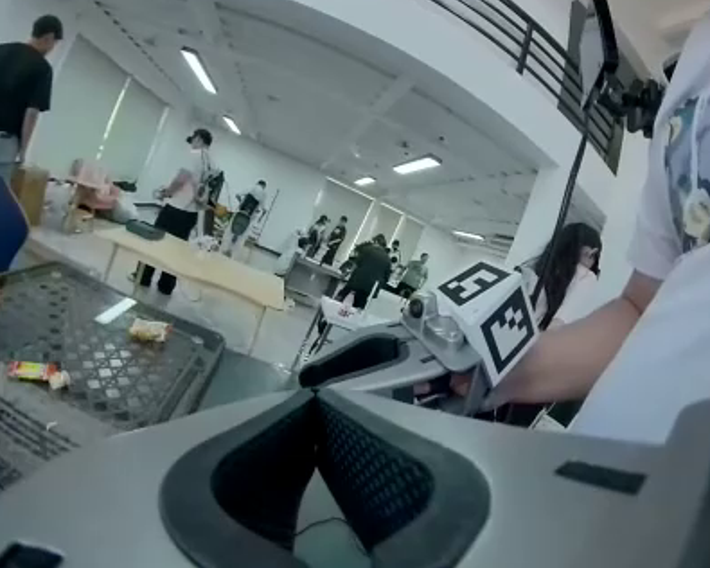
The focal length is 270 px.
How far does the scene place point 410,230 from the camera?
483.6 cm

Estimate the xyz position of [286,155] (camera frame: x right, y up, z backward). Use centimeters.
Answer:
(-110.6, 216.2, -412.9)

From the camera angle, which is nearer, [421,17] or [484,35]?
[421,17]

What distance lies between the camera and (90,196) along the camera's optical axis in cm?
252.8

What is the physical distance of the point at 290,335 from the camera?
3063 millimetres

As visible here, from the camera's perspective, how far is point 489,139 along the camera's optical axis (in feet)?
8.610

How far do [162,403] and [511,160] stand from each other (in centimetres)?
367.6

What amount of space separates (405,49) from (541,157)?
1.520 meters

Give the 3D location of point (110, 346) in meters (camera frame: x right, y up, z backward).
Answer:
(-0.544, -0.158, -0.465)

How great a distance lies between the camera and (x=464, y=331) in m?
0.206

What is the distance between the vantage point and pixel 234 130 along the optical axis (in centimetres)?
372.5

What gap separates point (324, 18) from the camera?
4.417 ft

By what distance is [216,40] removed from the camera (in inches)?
80.46

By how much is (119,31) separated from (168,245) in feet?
11.987

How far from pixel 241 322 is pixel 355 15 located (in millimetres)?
3014

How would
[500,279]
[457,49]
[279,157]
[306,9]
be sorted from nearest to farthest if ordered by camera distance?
[500,279] → [306,9] → [457,49] → [279,157]

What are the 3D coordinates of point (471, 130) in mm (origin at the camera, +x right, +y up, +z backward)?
(1313, 1616, -2611)

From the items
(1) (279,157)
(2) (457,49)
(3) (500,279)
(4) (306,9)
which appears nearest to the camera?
(3) (500,279)

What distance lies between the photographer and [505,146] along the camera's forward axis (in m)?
2.610

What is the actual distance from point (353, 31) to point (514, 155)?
2220mm

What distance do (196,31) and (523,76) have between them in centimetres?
350.6

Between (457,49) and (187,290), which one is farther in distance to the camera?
(187,290)

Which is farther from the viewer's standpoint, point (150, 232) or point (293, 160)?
point (293, 160)
